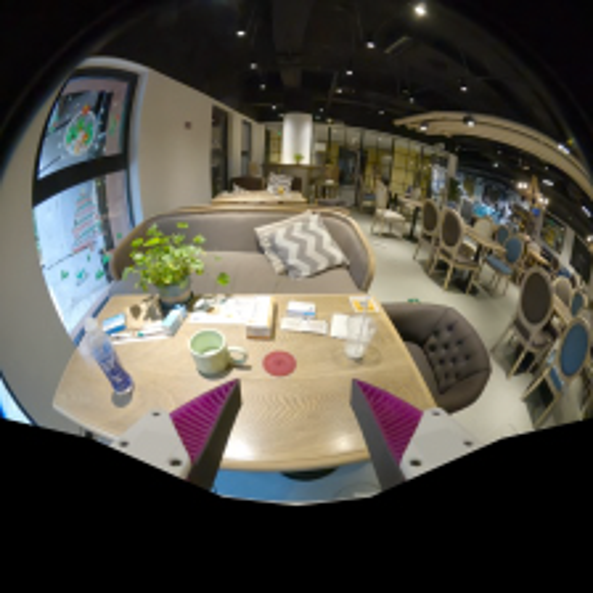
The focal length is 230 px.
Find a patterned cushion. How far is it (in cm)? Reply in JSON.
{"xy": [300, 244], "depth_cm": 147.2}
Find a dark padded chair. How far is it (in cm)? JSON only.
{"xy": [446, 348], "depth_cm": 89.3}
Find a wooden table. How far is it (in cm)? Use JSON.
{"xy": [266, 411], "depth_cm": 48.8}
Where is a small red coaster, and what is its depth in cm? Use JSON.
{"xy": [281, 361], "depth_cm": 62.1}
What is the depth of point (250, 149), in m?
5.179
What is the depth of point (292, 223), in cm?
155.8
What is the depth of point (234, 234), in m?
1.667
